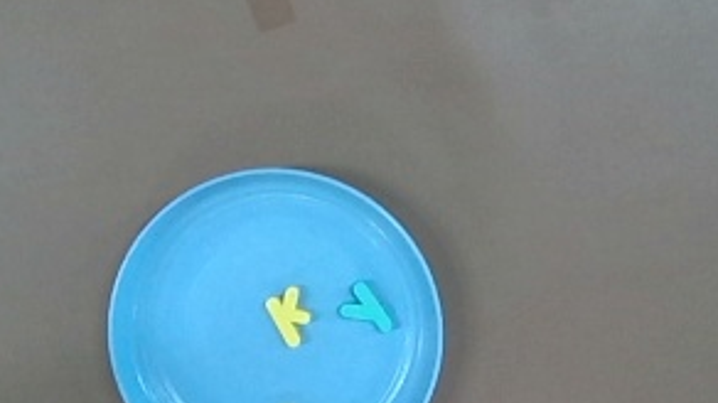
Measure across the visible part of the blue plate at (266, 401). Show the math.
Actual size ≈ 19.6 cm
Edges: (109, 334), (441, 334)
Size in the image = 441 - 109 = 332 px
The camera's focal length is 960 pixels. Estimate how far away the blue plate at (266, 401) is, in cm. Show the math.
Depth = focal length * actual size / size in the image = 960 * 19.6 / 332 = 56.7 cm
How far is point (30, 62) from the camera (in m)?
0.57
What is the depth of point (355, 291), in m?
0.57
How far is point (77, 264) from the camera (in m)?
0.59
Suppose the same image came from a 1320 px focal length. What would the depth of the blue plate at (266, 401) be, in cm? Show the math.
Depth = focal length * actual size / size in the image = 1320 * 19.6 / 332 = 77.9 cm
